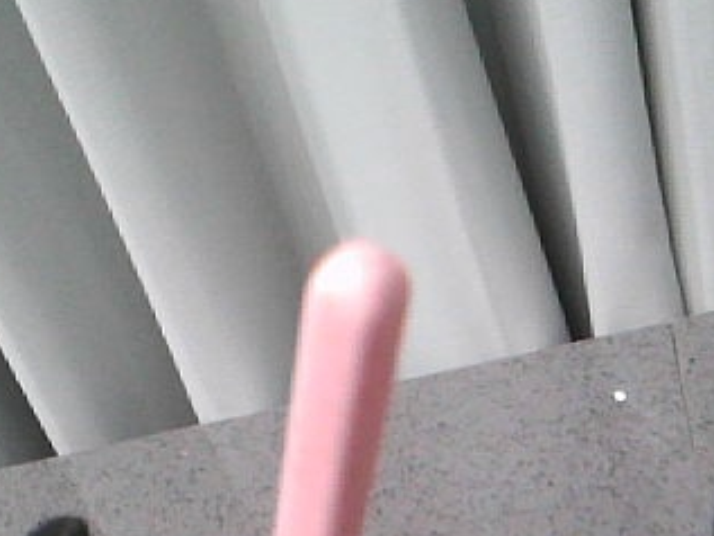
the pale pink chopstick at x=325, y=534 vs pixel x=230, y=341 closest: The pale pink chopstick at x=325, y=534.
